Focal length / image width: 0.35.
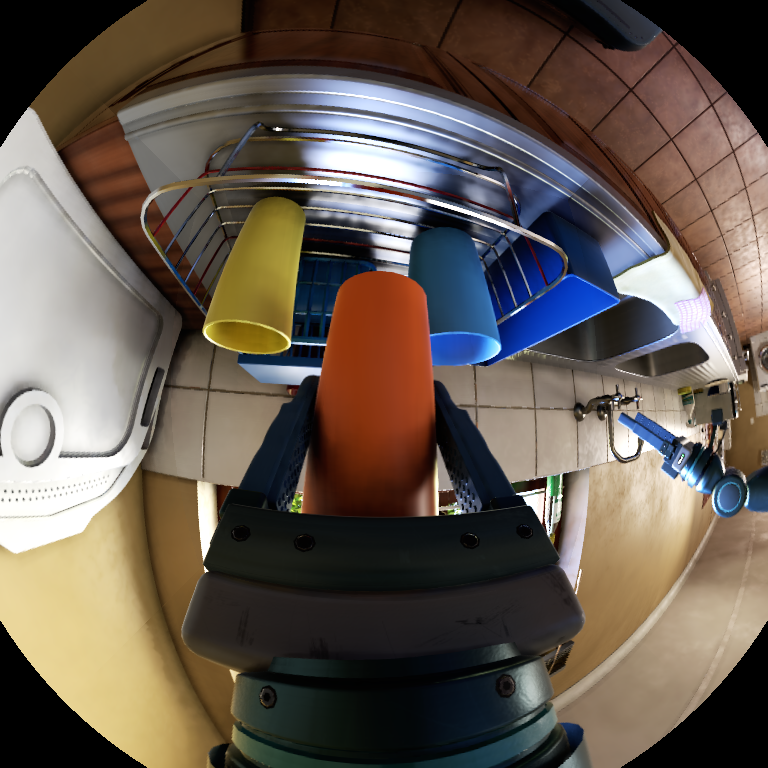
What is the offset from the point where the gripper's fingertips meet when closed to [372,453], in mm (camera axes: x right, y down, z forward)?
(2, 23, -65)

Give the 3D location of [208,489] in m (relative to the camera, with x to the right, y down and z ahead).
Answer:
(-0.418, 0.251, 0.520)

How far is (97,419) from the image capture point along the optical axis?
0.25 m

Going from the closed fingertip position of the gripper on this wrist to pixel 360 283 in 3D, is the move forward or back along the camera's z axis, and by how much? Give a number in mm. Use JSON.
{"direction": "back", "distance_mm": 30}

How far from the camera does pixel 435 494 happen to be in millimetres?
114

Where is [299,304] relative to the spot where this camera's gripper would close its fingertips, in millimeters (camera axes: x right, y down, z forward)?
(-122, -125, 220)

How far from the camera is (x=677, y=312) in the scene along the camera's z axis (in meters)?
0.30

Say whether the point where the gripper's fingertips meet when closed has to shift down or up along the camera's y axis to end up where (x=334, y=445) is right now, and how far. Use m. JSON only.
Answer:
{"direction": "down", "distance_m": 0.021}

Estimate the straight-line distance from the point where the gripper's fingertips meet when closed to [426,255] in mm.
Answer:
145

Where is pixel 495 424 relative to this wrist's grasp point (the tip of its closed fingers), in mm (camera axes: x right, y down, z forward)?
(290, 99, 478)

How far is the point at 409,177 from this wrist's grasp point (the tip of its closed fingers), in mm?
192

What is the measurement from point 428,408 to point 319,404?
0.166 ft

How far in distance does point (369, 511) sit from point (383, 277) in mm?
113

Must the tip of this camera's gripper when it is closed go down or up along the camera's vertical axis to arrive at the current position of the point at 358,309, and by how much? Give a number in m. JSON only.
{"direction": "up", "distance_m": 0.040}

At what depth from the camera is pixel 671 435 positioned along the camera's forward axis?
0.28 metres

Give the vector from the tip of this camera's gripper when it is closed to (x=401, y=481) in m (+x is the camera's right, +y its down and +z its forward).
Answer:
(0.013, 0.035, -0.066)

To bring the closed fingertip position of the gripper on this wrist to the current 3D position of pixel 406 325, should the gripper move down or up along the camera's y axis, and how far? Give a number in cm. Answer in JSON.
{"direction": "up", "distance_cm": 3.2}

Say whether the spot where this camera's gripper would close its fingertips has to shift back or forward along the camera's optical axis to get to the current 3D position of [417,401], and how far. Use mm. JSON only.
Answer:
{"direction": "back", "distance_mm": 50}

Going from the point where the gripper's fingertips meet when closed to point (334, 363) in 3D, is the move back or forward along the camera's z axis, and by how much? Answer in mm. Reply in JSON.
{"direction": "back", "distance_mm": 43}

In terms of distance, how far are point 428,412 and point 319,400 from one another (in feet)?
0.17
